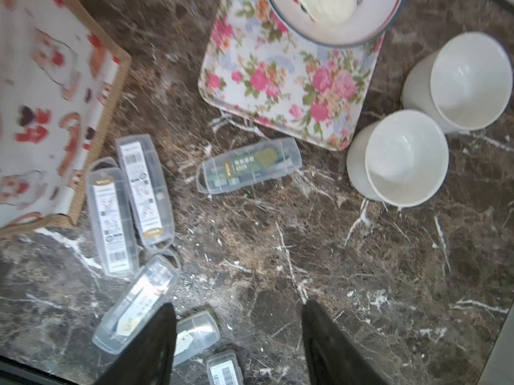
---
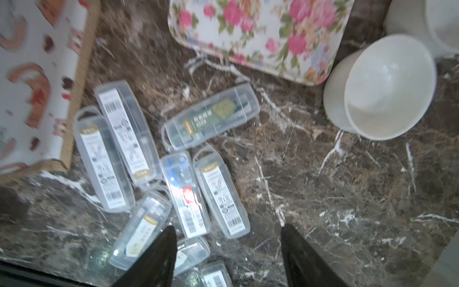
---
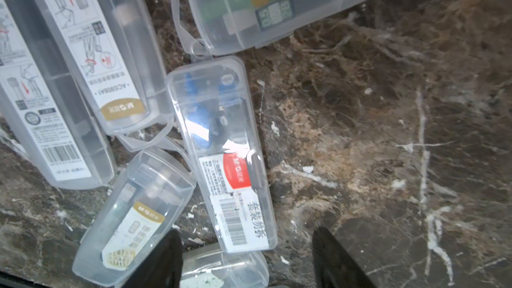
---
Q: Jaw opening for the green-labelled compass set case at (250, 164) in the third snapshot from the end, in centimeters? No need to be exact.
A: 5 centimeters
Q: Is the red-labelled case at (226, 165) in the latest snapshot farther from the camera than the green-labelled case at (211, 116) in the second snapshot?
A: no
